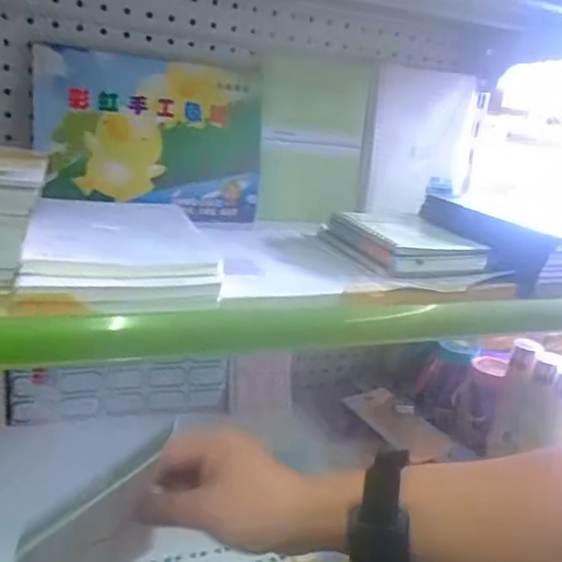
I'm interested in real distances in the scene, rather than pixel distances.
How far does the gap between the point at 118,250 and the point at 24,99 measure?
12.46 inches

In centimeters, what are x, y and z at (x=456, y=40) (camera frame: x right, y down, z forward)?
(24.3, -33.4, 79.2)

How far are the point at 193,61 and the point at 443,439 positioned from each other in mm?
579

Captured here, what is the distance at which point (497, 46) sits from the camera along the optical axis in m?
0.814

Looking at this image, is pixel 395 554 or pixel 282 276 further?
pixel 282 276

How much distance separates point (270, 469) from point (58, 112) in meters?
0.464

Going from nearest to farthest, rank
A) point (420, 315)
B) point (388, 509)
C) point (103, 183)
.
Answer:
point (388, 509)
point (420, 315)
point (103, 183)

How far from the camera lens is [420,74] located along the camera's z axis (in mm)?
800

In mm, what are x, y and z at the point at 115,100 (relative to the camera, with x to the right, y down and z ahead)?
(-185, -202, 639)

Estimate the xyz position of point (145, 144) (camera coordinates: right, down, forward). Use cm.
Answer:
(-15.7, -15.7, 66.2)

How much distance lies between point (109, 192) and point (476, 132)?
0.528m

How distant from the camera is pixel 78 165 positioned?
643 mm

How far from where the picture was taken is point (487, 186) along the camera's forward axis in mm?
848

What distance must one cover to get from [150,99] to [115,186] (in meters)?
0.108

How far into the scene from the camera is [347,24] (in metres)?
0.742

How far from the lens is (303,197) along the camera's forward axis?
752mm

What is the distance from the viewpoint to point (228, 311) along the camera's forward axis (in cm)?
41.7

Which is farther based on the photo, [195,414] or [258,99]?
[195,414]

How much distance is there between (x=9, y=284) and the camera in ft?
1.252

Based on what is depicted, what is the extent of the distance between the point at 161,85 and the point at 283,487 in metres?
0.482

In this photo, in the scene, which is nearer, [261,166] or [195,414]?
[261,166]

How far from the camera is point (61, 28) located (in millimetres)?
623

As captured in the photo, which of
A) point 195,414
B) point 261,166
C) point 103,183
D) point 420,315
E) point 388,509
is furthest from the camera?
point 195,414
